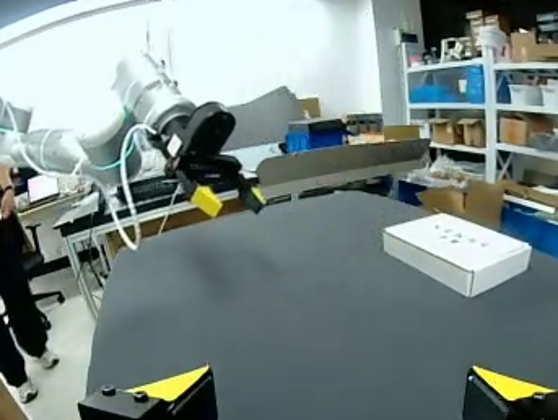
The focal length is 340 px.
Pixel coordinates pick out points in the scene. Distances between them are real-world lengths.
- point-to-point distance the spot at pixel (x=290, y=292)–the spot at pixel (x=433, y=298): 19 centimetres
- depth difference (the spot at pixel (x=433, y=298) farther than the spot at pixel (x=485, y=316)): 6 centimetres
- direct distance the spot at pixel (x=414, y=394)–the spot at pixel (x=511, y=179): 319 centimetres
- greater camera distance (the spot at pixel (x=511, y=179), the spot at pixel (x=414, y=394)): The spot at pixel (x=511, y=179)
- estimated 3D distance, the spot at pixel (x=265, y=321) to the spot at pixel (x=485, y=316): 26 centimetres
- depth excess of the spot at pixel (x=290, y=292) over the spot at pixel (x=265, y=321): 6 centimetres
